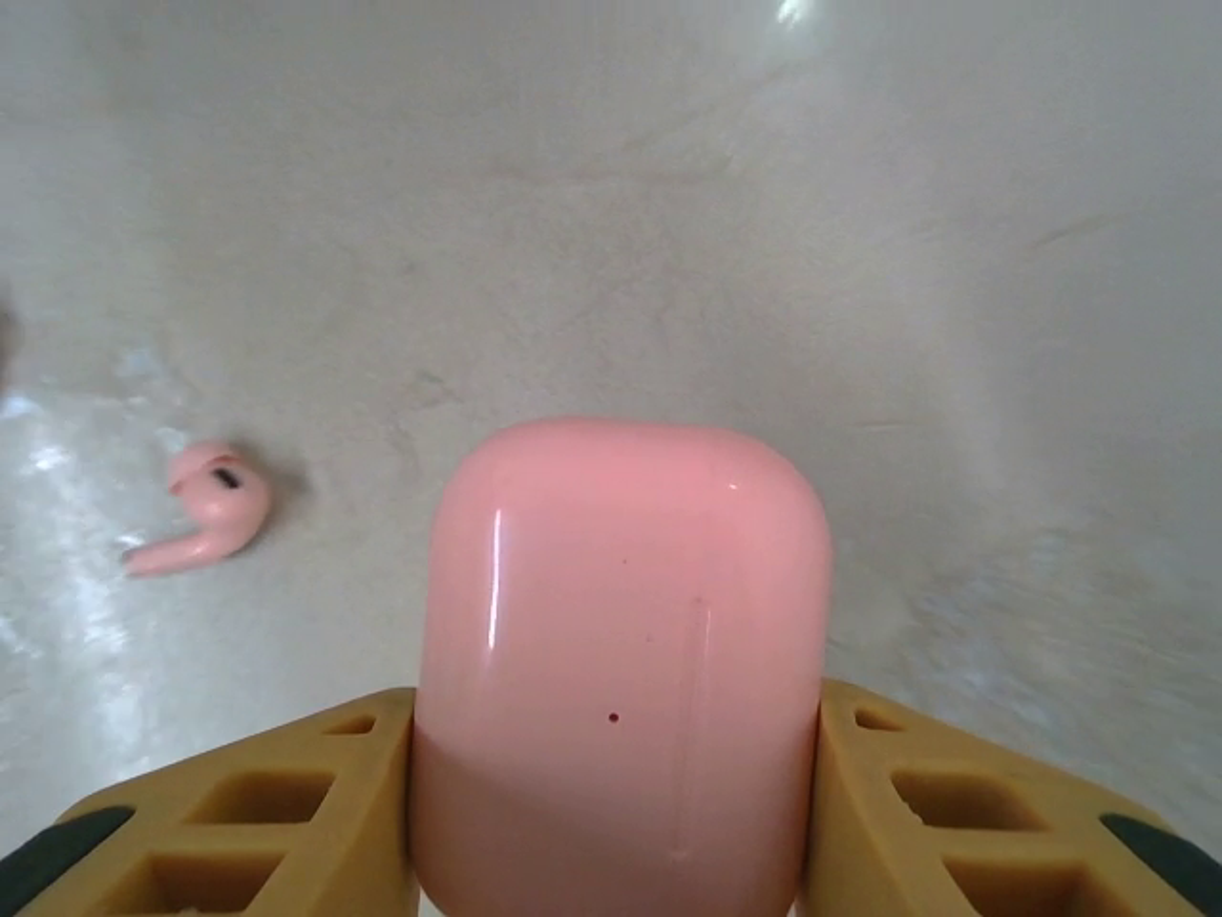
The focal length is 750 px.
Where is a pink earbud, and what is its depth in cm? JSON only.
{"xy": [226, 497], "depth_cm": 14.7}
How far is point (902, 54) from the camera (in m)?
0.182
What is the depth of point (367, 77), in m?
0.172
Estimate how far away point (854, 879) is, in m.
0.069
